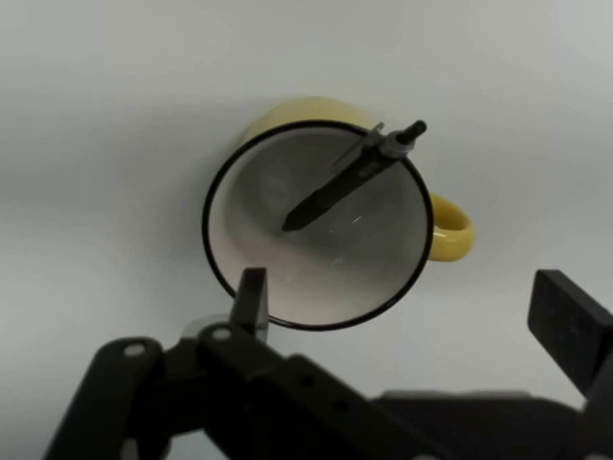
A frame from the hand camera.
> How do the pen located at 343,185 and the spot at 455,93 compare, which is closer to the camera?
The pen located at 343,185, by the look of it.
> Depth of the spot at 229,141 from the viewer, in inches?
Estimated at 10.8 in.
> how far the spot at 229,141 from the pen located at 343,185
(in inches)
~3.9 in
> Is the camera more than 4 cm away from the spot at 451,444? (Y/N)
Y
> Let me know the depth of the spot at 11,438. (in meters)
It's roughly 0.378 m from the lens.
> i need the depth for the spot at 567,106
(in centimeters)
26.9 cm or so.
